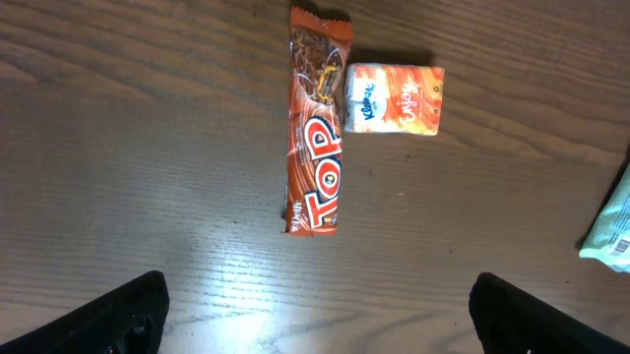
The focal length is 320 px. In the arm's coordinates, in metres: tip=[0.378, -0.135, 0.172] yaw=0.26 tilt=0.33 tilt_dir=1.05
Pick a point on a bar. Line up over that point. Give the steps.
Bar: pixel (315, 129)
Going straight down, the gripper lands at: (266, 171)
Gap right in the picture ≈ 0.035 m
Gap up in the picture ≈ 0.036 m
Picture right, in the arm's axes = (cos(yaw), sin(yaw)) = (cos(0.26), sin(0.26)) = (0.966, 0.257)
Picture up, in the arm's axes = (-sin(yaw), cos(yaw)) = (-0.257, 0.966)
Move = gap right × picture right + gap up × picture up = 0.035 × (0.966, 0.257) + 0.036 × (-0.257, 0.966) = (0.025, 0.044) m
Goal = tip + move = (0.378, -0.135) + (0.025, 0.044) = (0.403, -0.091) m
Length of the move = √(0.025² + 0.044²) = 0.051 m
Lined up before moving (within 0.02 m)? 0.051 ≥ 0.02, so no
